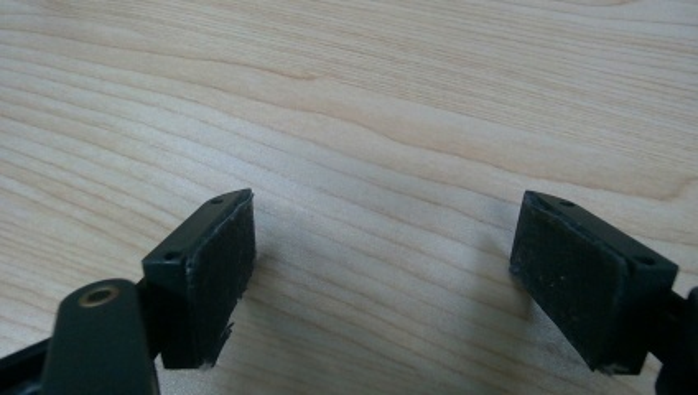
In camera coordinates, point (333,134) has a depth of 5.0 inches.
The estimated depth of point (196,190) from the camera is 4.6 inches.
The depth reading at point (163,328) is 2.5 inches.
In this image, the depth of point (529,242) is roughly 3.4 inches.
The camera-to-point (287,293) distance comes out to 4.0 inches.
